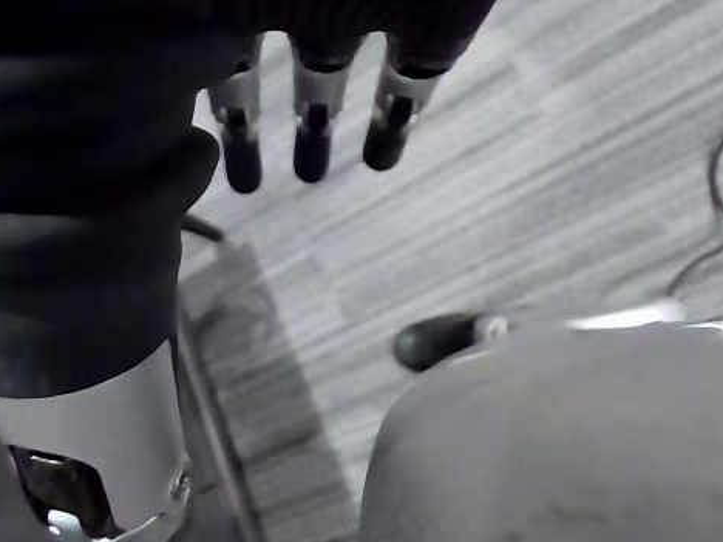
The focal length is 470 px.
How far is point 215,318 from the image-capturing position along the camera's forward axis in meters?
0.72

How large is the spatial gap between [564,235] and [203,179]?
0.55m

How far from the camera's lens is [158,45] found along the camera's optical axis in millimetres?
45

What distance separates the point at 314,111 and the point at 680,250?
515 millimetres

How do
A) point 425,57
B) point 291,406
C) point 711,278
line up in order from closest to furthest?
point 425,57
point 711,278
point 291,406

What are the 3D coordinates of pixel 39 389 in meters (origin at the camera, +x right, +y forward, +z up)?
(-0.042, 0.059, -0.016)

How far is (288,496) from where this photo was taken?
2.142 ft

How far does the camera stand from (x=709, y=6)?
20.19 inches

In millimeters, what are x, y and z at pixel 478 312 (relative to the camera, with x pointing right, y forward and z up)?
(141, 581, -49)

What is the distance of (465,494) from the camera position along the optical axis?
0.506 feet

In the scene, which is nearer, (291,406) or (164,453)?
(164,453)

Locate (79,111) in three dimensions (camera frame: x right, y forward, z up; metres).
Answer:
(-0.028, 0.044, 0.016)

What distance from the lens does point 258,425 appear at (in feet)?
2.23

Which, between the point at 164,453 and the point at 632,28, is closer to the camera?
the point at 164,453

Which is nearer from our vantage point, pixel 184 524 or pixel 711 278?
pixel 184 524

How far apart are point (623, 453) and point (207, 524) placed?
1.244 feet

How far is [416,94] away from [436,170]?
501 mm

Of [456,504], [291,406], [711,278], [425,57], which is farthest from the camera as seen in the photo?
[291,406]

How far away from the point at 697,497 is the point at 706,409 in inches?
1.26

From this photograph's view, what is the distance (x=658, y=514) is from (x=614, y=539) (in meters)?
0.01

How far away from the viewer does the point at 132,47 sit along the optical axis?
0.141 ft

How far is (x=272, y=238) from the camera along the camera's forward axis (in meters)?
0.70

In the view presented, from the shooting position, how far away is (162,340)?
7.1 cm
